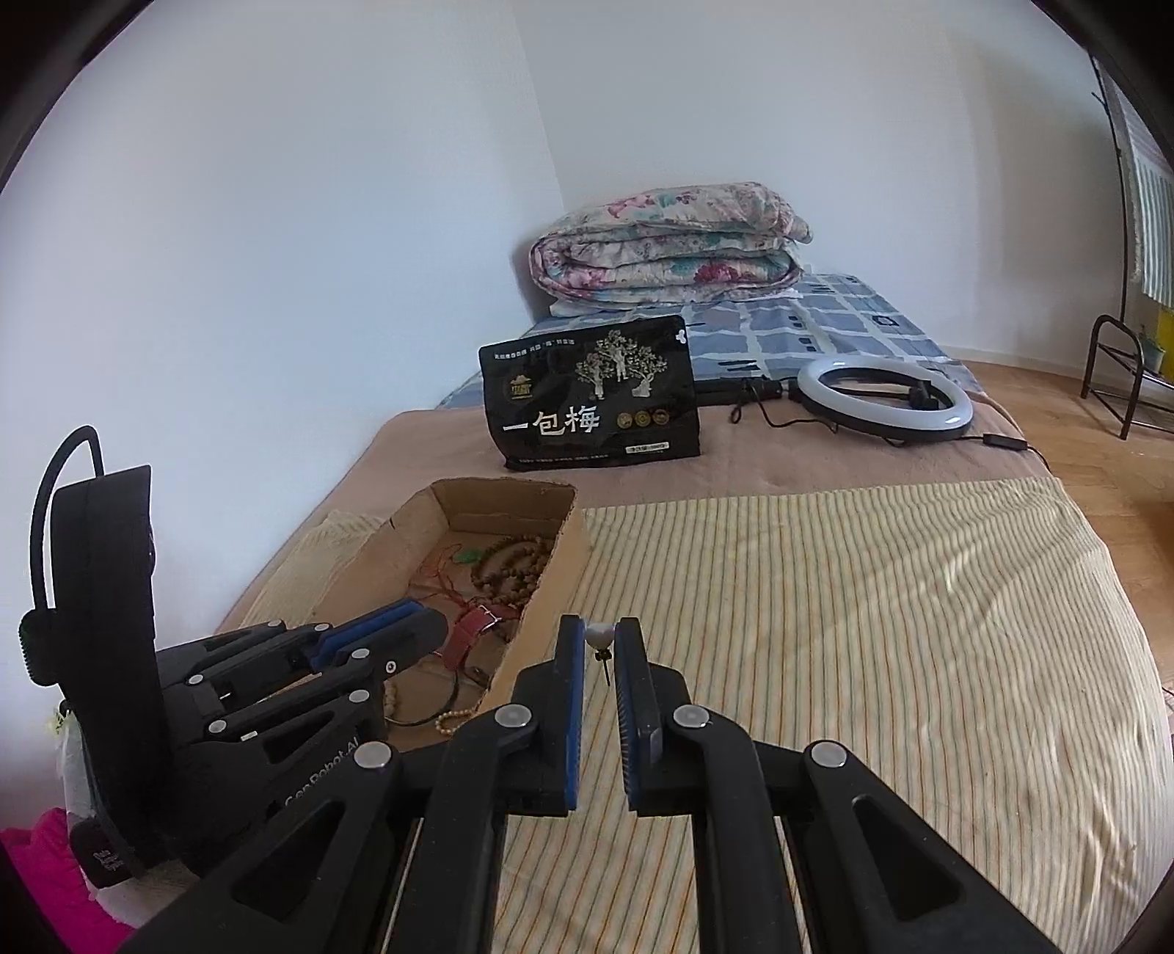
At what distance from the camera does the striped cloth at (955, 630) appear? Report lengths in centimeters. Approximately 23.8 cm.
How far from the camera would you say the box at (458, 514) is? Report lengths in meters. 0.439 m, roughly.
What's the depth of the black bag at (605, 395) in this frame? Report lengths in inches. It's about 18.8 in away.
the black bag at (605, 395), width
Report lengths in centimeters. Looks like 15.4 cm.
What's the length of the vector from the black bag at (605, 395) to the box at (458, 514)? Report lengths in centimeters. About 19.9 cm, straight-line.
